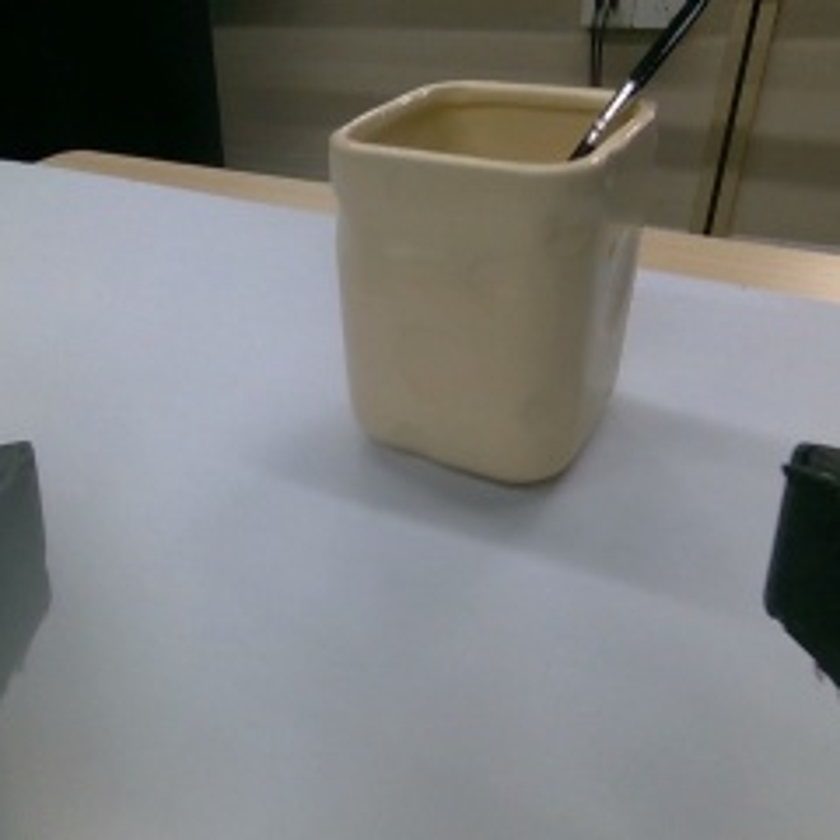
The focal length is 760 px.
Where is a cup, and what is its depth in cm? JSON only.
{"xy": [488, 274], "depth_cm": 20.8}
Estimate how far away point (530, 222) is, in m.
0.20
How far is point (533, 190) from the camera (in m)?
0.19
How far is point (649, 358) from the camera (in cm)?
31.0
